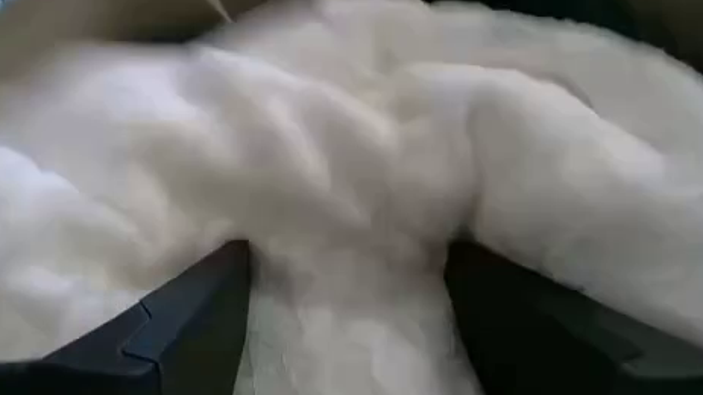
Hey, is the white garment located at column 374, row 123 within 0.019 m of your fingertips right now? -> Nope.
